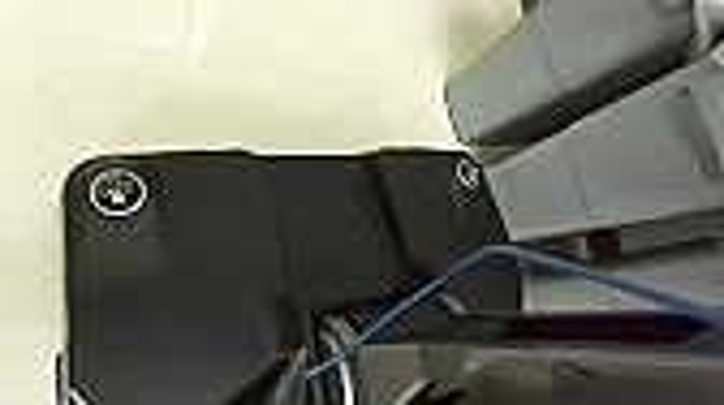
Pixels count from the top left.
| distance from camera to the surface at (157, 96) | 77cm |
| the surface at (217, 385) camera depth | 42cm |
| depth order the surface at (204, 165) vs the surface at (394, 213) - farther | The surface at (394, 213) |
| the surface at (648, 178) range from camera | 71cm |
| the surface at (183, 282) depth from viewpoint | 44cm |
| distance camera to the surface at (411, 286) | 57cm |
